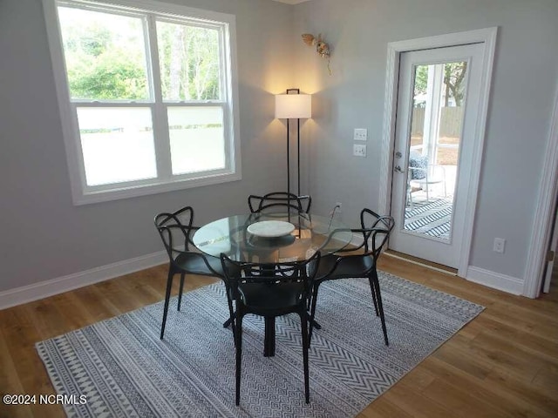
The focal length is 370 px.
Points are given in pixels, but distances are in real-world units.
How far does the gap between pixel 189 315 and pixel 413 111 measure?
107 inches

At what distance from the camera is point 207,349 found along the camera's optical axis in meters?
2.36

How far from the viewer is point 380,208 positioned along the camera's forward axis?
3.84m

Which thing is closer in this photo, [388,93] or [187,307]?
[187,307]

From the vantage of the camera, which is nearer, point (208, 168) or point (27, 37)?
point (27, 37)

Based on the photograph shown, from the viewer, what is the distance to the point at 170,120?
3.59 meters

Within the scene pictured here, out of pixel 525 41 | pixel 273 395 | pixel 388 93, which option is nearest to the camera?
pixel 273 395

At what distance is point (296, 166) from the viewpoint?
463cm

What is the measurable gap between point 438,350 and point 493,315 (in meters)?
0.70

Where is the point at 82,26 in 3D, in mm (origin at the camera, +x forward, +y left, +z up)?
(2965, 1594, 1481)

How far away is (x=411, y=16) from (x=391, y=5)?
235mm

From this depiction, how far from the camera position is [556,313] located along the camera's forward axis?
2730 mm

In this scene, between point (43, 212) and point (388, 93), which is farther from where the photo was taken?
point (388, 93)

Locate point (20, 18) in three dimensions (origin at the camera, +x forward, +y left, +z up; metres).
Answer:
(2.63, 1.86, 1.37)

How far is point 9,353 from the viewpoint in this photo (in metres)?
2.34

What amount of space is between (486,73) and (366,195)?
5.18 feet

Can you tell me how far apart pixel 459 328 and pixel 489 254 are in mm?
903

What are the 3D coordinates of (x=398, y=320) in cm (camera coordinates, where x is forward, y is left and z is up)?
(267, -87, -81)

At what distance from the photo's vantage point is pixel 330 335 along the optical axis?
2.48 m

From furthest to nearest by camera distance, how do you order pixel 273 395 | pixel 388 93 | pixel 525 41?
pixel 388 93 → pixel 525 41 → pixel 273 395

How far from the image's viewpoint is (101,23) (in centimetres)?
306

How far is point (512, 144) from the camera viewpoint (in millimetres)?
2850

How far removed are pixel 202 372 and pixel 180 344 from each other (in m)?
0.33
